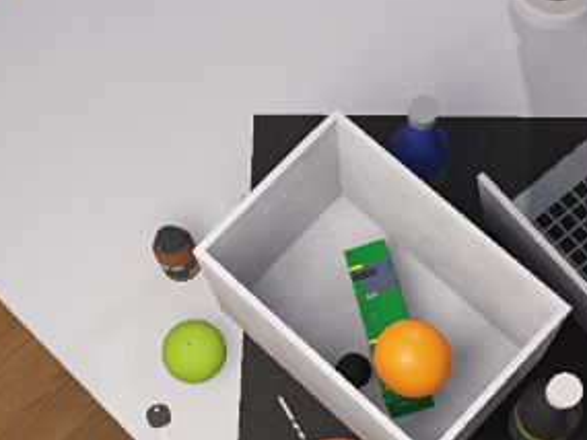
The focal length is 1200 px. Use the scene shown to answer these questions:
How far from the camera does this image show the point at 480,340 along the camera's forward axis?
1319 mm

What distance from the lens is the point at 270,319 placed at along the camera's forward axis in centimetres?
111.9

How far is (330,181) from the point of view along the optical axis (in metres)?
1.315

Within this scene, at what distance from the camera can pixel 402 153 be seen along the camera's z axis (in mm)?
1235

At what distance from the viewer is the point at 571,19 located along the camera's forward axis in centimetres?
141.6

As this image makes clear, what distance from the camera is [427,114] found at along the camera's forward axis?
116.5cm

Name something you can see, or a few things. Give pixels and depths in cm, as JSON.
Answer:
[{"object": "bottle", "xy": [544, 416], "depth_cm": 112.0}]

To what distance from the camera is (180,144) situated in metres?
1.423
